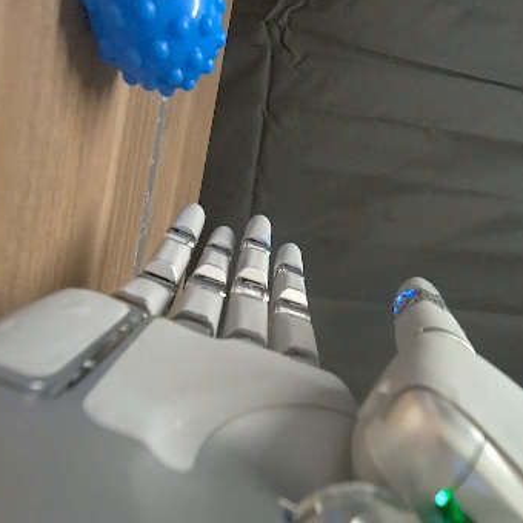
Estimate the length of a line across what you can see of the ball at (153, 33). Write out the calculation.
Actual size: about 5.6 cm
Edges: (94, 33), (225, 33)
Apparent size = 225 - 94 = 131 px
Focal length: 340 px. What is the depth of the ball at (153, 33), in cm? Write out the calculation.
Depth = focal length * actual size / apparent size = 340 * 5.6 / 131 = 14.5 cm
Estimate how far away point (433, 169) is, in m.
0.59
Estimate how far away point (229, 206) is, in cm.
56.3
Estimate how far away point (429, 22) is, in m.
0.56
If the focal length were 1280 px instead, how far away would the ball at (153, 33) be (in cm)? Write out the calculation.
Depth = focal length * actual size / apparent size = 1280 * 5.6 / 131 = 54.7 cm
